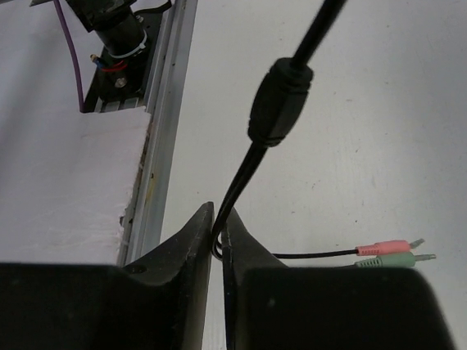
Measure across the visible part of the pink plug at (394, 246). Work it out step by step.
Physical size: about 5.1 cm
Edge pixels: (358, 251), (421, 243)
Apparent size = sqrt((421 - 358)^2 + (251 - 243)^2) = 64 px
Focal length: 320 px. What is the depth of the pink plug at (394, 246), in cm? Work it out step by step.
Distance = focal length * physical size / apparent size = 320 * 5.1 / 64 = 25.5 cm
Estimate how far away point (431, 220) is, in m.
0.265
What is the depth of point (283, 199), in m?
0.311
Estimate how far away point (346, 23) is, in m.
0.411
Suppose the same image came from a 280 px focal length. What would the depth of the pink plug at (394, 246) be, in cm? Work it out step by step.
Distance = focal length * physical size / apparent size = 280 * 5.1 / 64 = 22.3 cm
